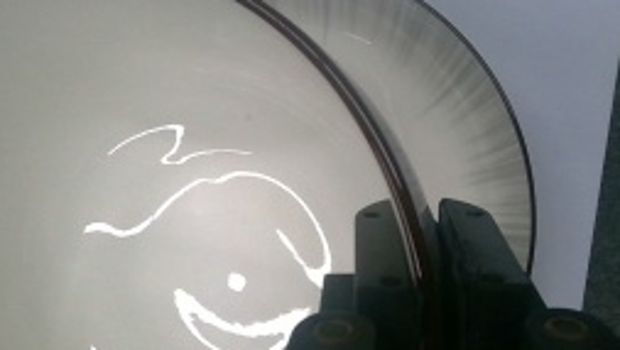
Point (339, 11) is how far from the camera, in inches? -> Approx. 7.5 inches
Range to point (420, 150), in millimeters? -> Approx. 191 millimeters
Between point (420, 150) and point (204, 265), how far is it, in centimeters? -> Approx. 8.4 centimeters
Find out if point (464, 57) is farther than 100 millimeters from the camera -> Yes
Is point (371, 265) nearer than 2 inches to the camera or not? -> No
